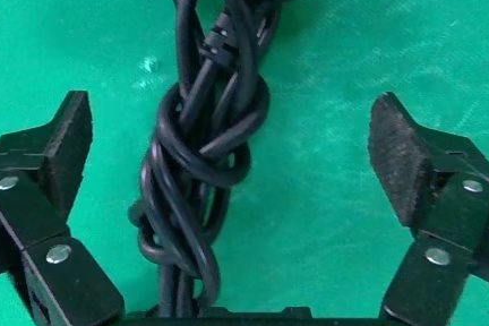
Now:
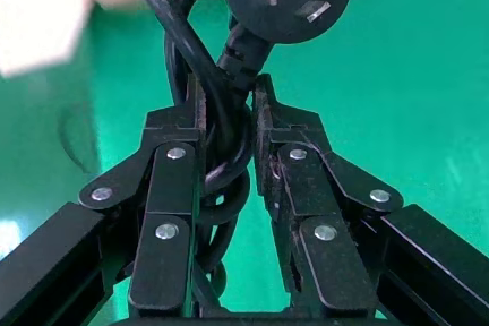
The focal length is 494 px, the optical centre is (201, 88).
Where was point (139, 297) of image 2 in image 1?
on the gripper
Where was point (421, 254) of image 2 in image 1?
on the gripper
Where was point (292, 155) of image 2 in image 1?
on the gripper
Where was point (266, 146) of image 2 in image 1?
on the gripper
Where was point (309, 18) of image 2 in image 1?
moved
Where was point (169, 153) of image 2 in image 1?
on the gripper
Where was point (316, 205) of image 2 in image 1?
on the gripper
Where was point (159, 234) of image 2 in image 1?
on the gripper
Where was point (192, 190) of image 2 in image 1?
on the gripper
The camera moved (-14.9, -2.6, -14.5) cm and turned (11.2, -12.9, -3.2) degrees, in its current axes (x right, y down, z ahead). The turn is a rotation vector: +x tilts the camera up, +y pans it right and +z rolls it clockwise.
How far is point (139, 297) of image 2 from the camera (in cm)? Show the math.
Match in image 1: it moves with the camera, so can't triangulate
Estimated depth ~ 8.0 cm
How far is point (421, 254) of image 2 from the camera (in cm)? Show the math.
Match in image 1: it moves with the camera, so can't triangulate
Estimated depth ~ 9.4 cm
